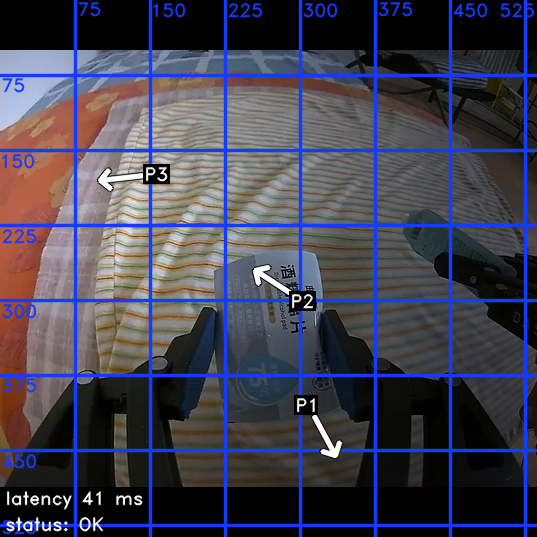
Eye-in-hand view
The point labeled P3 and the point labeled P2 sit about twenty centimetres from each other.
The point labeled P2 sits eleven centimetres from the camera.
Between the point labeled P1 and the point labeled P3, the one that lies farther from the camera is the point labeled P3.
